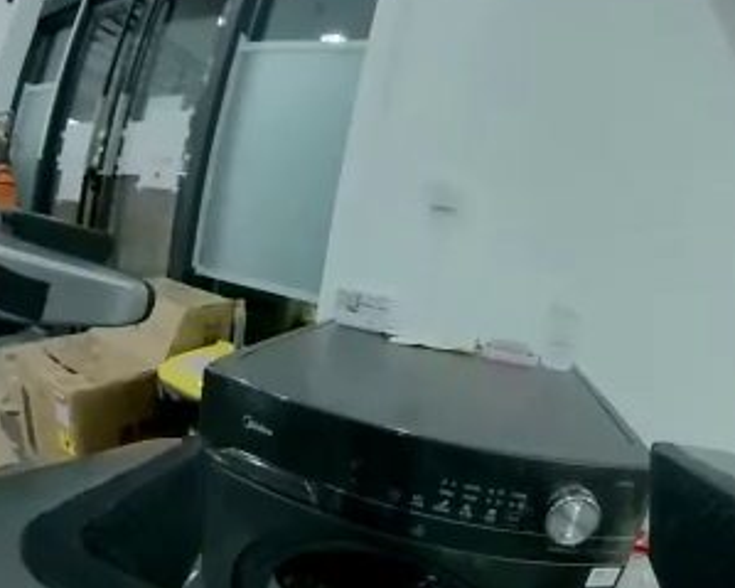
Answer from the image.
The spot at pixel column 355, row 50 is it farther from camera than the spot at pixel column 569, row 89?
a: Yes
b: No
a
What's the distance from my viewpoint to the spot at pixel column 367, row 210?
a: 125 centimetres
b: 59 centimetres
a
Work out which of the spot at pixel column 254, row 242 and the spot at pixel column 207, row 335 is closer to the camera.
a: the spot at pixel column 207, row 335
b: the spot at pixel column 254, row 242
a
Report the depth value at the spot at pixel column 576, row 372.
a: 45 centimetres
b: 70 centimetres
b
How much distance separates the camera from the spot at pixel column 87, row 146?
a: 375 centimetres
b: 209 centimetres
b
